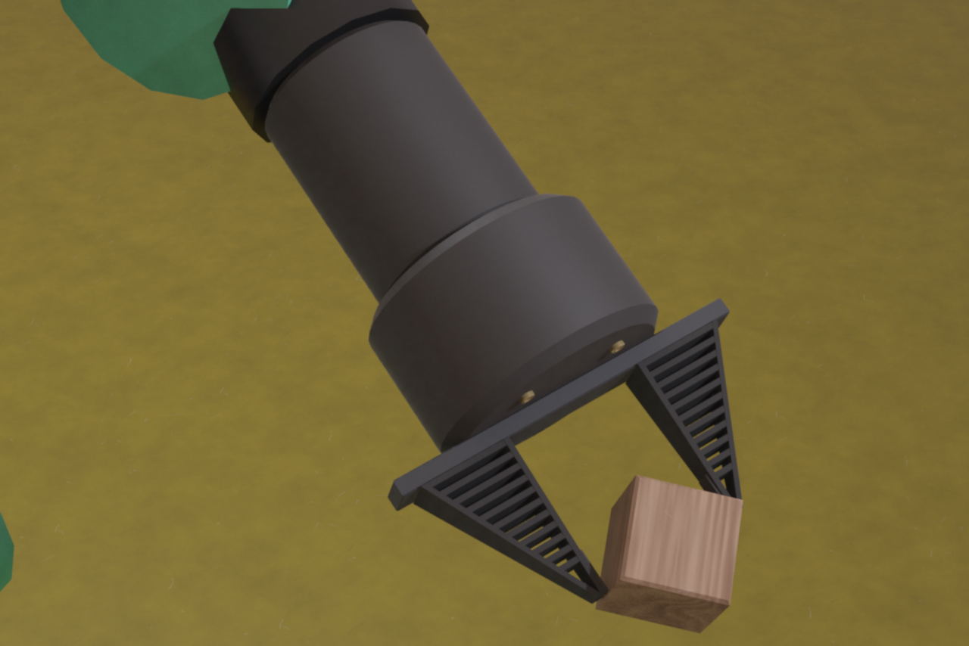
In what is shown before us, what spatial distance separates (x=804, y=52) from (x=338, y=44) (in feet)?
10.717

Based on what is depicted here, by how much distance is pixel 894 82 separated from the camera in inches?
142.79

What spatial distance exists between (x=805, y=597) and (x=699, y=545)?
188.3cm

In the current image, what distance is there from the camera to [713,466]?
57.4 cm

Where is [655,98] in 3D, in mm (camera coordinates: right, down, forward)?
(331, -433, 3560)

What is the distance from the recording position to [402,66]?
58.1 centimetres

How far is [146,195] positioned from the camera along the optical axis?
3230 millimetres

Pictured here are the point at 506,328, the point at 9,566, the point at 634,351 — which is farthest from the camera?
the point at 9,566

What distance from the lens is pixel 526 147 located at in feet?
11.126

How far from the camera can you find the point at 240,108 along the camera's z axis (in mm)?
606

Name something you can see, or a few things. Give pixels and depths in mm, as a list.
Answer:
- cube [670,554]: 543 mm

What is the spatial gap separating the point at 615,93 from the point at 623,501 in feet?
10.050

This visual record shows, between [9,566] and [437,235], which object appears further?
[9,566]

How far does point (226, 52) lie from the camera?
0.596 meters

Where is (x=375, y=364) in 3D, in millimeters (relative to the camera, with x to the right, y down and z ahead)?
(-165, 64, 2803)

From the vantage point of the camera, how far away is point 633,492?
1.808ft

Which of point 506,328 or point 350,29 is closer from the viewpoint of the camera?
point 506,328

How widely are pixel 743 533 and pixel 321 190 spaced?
1963 millimetres
